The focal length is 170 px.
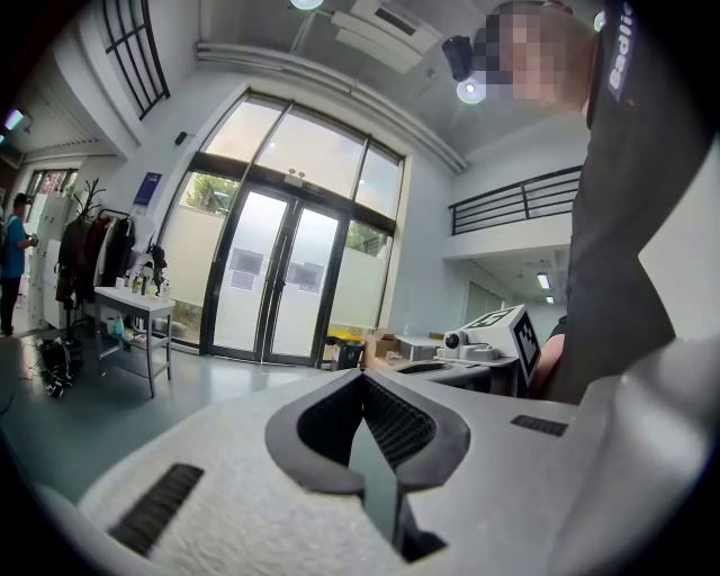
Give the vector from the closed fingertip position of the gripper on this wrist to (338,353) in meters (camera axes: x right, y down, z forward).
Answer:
(-0.321, 0.886, 2.165)

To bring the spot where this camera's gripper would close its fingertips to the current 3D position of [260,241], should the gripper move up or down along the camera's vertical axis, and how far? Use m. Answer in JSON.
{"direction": "up", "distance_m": 0.673}

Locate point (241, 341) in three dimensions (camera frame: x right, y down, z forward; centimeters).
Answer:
(-159.9, 73.7, 195.8)

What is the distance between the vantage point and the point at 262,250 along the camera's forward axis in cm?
210.0

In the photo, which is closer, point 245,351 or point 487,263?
point 245,351

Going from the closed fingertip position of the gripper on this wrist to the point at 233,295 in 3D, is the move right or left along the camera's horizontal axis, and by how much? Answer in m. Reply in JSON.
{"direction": "left", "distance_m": 1.670}

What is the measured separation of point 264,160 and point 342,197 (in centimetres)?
137.3

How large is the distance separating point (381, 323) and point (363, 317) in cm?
31.6

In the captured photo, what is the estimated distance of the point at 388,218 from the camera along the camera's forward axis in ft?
9.764

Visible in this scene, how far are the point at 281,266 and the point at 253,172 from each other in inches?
57.63

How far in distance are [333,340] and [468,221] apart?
3.506 m

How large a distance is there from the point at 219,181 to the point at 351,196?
2.058 meters

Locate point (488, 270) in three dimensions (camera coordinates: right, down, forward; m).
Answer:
(3.506, -0.443, 4.006)

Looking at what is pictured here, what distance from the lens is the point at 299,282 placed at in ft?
7.659

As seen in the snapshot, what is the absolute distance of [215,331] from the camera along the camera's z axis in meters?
1.800

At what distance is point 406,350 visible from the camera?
2.325 m

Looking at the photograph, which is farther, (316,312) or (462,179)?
(462,179)

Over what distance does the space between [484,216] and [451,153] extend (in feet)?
5.666

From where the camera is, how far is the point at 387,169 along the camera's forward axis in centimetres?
309.2

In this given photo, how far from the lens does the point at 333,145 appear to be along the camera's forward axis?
2560mm

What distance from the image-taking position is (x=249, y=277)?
2022mm

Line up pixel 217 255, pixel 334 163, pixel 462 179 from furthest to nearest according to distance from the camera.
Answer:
1. pixel 462 179
2. pixel 334 163
3. pixel 217 255

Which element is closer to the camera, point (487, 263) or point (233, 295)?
point (233, 295)

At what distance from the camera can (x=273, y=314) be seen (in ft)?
7.075

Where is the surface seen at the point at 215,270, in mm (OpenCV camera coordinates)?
(-1850, -207, 1783)

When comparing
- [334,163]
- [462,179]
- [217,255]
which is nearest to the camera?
[217,255]

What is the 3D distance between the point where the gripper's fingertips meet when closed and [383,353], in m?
2.278
